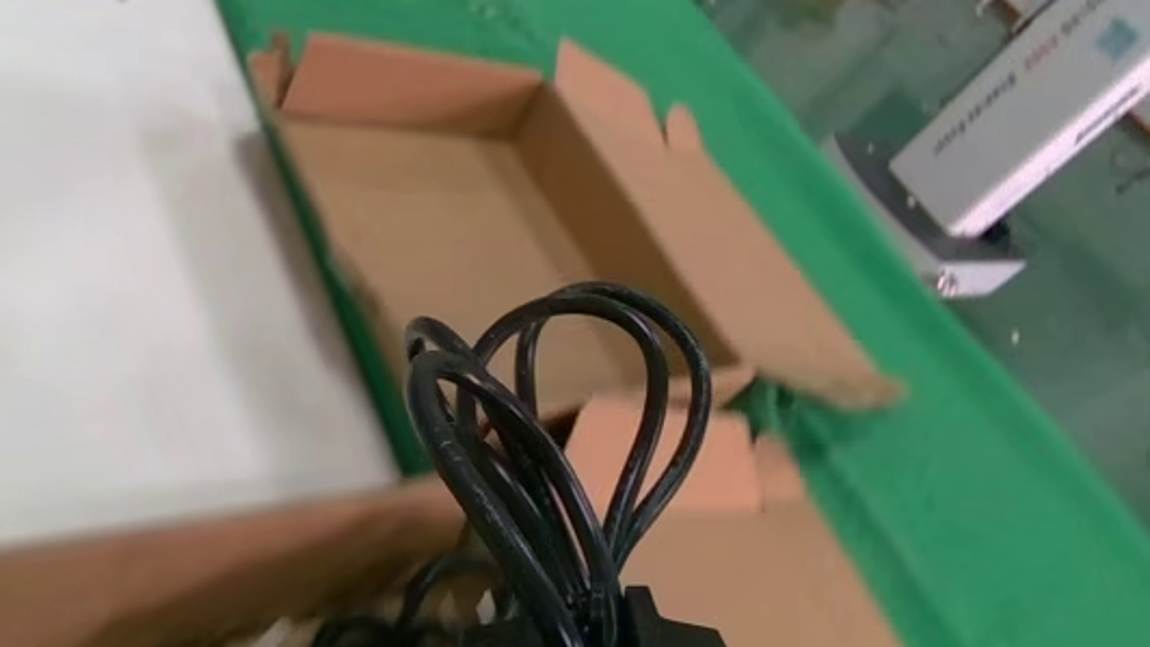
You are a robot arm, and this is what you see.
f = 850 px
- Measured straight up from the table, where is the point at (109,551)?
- 6.4 centimetres
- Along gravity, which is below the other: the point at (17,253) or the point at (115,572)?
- The point at (17,253)
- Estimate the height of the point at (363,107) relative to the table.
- 2.0 centimetres
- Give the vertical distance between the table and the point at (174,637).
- 1.9 centimetres
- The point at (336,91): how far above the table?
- 3.1 centimetres
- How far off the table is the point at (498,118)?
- 2.0 centimetres
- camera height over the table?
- 30.7 centimetres
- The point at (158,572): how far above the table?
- 5.2 centimetres
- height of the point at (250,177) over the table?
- 0.0 centimetres
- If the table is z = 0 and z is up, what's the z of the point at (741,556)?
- 1.8 centimetres
